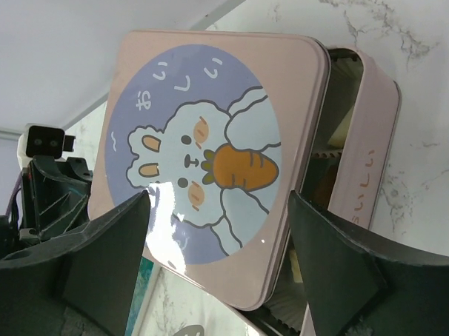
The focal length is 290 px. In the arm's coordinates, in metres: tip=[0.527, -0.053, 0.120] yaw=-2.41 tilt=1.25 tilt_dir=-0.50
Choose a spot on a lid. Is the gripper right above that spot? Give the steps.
Lid: pixel (212, 110)
Going straight down, the gripper lands at: (265, 203)
Offset right in the picture: about -0.028 m
Offset up in the picture: about 0.064 m
Picture right, in the arm's axes = (cos(yaw), sin(yaw)) = (cos(-2.41), sin(-2.41)) = (-0.744, -0.668)
Picture up, in the arm's axes = (-sin(yaw), cos(yaw)) = (0.668, -0.744)
Move = offset right * picture right + offset up * picture up = -0.028 * (-0.744, -0.668) + 0.064 * (0.668, -0.744) = (0.064, -0.029) m
New position = tip + move = (0.527, -0.053) + (0.064, -0.029) = (0.591, -0.082) m
Distance to move = sqrt(0.064^2 + (-0.029)^2) = 0.070 m
Lined up (within 0.02 m)? 0.070 >= 0.02, so no
